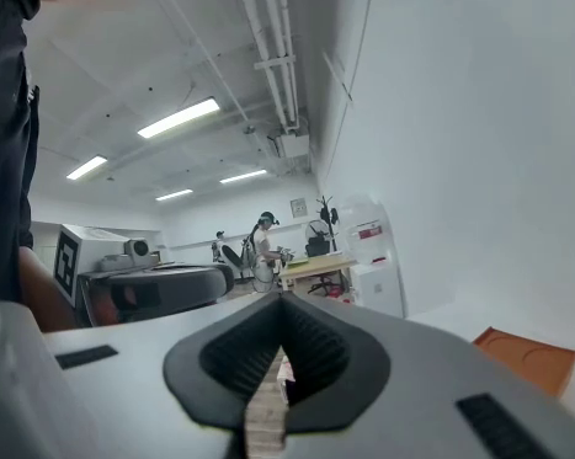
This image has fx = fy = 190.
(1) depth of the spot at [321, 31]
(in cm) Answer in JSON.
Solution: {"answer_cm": 105.7}
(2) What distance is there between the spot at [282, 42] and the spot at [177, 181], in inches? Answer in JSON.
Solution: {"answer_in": 181.3}
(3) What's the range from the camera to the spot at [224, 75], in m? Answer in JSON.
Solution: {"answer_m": 1.903}
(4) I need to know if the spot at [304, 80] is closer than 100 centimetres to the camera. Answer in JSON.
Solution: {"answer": false}
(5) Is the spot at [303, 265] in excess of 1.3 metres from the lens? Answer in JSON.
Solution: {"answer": true}
